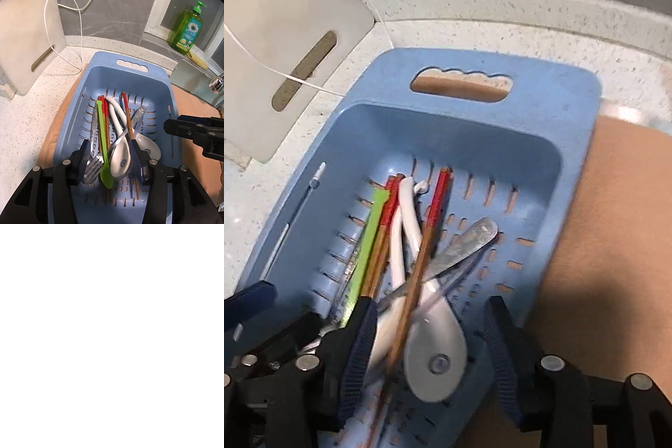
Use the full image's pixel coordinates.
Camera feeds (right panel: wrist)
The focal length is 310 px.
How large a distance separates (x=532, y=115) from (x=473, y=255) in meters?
0.099

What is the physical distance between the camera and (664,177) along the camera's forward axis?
0.576 feet

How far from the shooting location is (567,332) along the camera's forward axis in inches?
6.56

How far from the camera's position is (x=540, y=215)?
207 mm

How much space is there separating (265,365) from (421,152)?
18.6 cm

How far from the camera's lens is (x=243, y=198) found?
341mm

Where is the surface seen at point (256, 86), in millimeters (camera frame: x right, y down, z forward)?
(-232, -170, 295)

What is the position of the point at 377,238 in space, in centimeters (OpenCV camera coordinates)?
(-5.5, 1.2, 23.7)

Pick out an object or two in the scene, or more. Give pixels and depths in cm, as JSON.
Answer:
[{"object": "green spoon", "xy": [366, 247], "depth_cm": 23.3}, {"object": "blue slotted basket", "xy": [552, 78], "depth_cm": 16.6}, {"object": "metal handle", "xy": [468, 247], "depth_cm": 20.1}]

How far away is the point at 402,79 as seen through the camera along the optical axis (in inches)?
8.06

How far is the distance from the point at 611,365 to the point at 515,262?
0.312 feet

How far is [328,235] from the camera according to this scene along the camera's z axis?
0.239 metres

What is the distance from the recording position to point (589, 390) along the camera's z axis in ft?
0.212

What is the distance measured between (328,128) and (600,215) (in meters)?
0.201

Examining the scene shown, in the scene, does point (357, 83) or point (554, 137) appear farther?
point (357, 83)

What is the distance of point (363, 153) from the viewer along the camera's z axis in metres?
0.242

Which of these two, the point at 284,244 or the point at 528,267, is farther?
the point at 284,244
